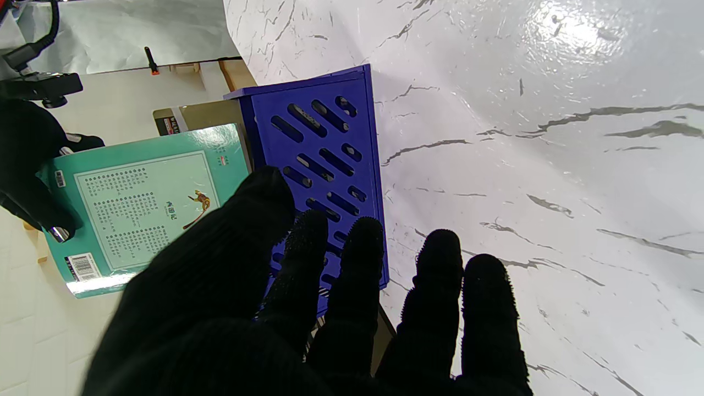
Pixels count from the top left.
### Find which of the point at (208, 71) and the teal book seen at (137, 203) lies farther from the camera.
A) the teal book seen at (137, 203)
B) the point at (208, 71)
B

### Which object lies further away from the lens, the point at (541, 140) or the point at (131, 136)?
A) the point at (131, 136)
B) the point at (541, 140)
A

### Which is the far one, the point at (314, 66) or the point at (125, 274)?
A) the point at (125, 274)
B) the point at (314, 66)
B

### What is the Euclidean distance between the teal book seen at (137, 203) and the point at (125, 274)?
A) 5.4 cm
B) 8.0 cm
C) 3.7 cm
D) 11.9 cm
B

### I'd like the distance from the camera to the point at (544, 189).
A) 17.6 cm
B) 10.9 cm
C) 28.4 cm
D) 6.7 cm
A

### Need depth of the point at (555, 262) from the camera.
A) 32.8 cm
B) 18.2 cm
B

